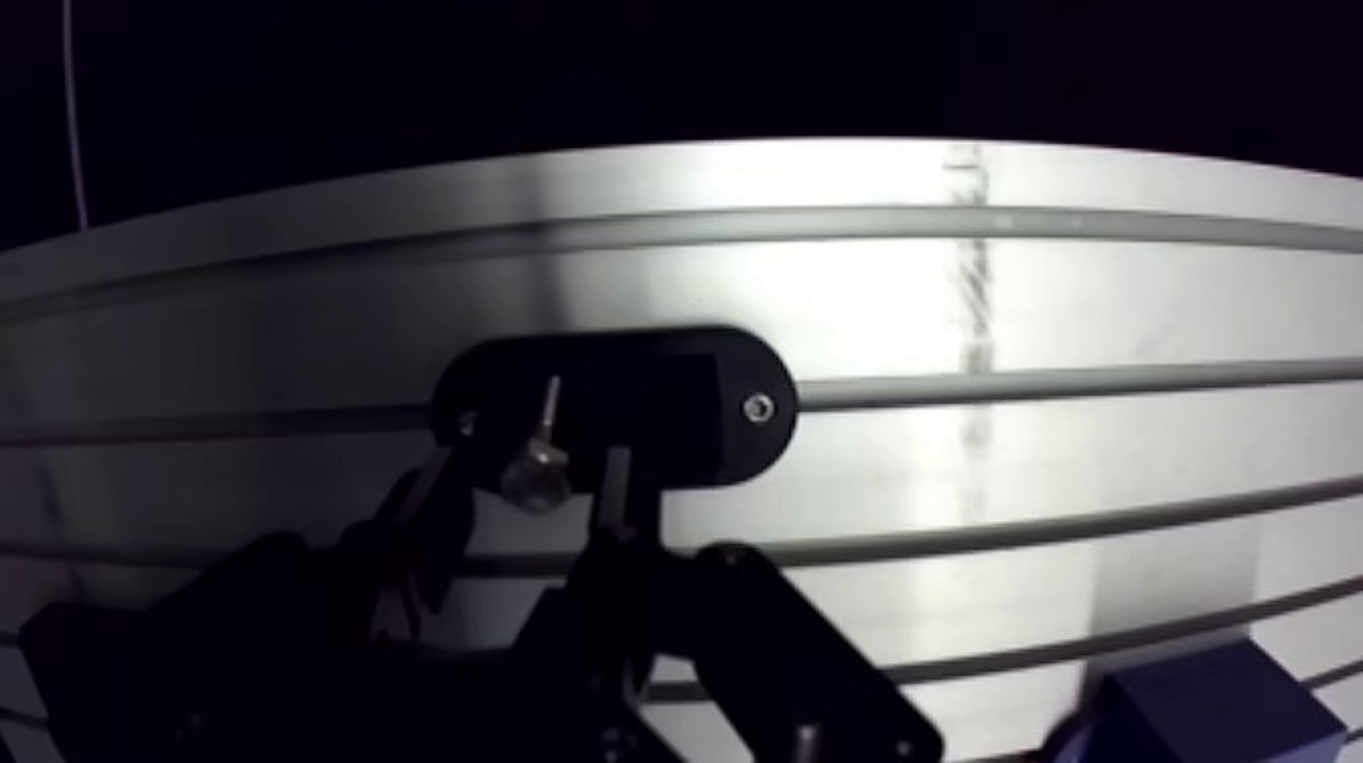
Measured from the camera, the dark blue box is 21.2 centimetres away.
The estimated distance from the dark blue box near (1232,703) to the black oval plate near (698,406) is 22.3 centimetres.
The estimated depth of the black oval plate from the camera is 21.5 centimetres.
